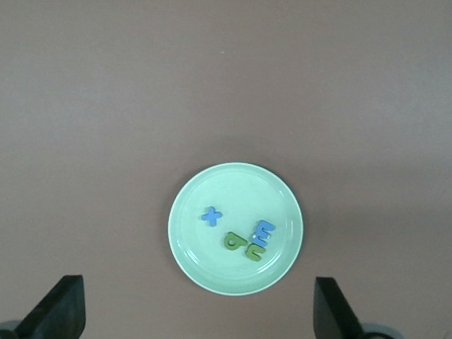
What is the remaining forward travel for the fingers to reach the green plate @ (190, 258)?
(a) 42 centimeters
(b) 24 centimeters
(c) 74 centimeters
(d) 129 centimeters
a

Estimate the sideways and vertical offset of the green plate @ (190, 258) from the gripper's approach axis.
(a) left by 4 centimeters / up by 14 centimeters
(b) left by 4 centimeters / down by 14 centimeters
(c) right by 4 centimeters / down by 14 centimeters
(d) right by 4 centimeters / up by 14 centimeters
b

